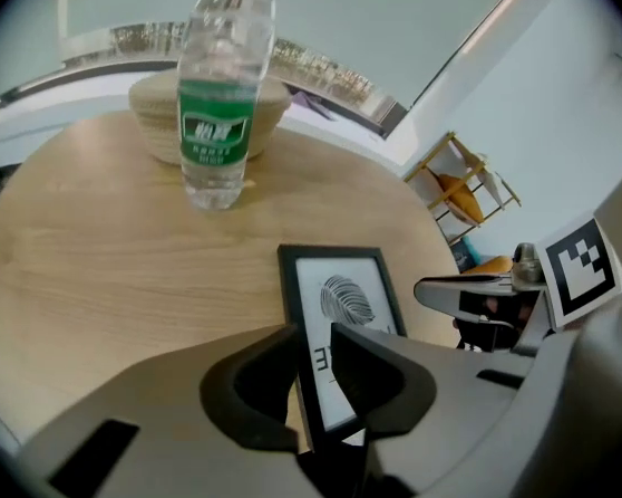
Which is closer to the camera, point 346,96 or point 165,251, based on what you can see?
point 165,251

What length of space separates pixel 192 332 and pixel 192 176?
147mm

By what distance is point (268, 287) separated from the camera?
16.9 cm

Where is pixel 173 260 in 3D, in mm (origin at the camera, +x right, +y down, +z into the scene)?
(-135, 12, 139)

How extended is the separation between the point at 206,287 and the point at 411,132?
4.149 feet

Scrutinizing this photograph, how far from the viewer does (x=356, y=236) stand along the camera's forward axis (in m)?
0.262

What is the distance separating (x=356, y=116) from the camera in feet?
2.975

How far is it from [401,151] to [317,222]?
107.9 cm

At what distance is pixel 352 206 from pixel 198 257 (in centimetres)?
25.4

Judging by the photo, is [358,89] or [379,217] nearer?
[379,217]

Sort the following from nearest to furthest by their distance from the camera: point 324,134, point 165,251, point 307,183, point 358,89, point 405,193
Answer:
point 165,251 → point 307,183 → point 405,193 → point 324,134 → point 358,89

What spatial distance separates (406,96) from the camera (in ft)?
2.305

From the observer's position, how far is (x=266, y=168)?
25.2cm

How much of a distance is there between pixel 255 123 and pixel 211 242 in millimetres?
173

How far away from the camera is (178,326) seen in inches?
4.63

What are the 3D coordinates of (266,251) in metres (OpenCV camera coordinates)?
(-0.050, 0.003, 0.186)

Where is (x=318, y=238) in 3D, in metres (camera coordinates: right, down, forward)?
(0.010, -0.014, 0.227)

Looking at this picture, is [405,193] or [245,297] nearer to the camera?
[245,297]

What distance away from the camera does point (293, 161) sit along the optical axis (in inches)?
11.42

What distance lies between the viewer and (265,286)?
16.8cm

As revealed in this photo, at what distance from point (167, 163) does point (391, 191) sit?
1.584 feet

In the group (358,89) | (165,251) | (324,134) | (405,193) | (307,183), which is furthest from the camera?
(358,89)

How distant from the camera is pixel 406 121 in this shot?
849 millimetres
